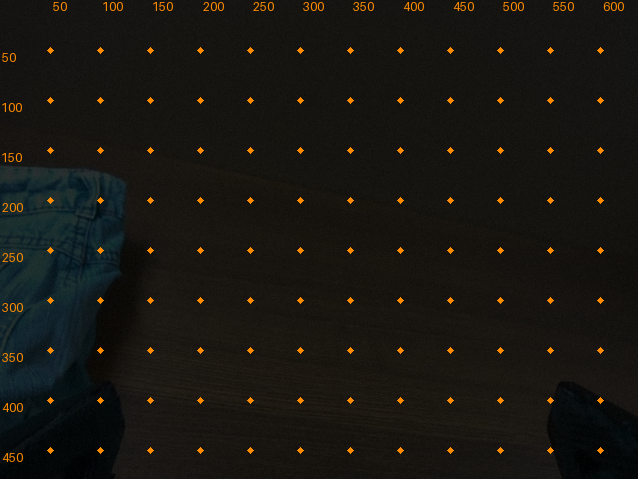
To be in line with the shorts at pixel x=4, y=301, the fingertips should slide 19.5 centimetres to the left.
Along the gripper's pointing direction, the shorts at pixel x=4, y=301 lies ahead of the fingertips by 14.5 centimetres.
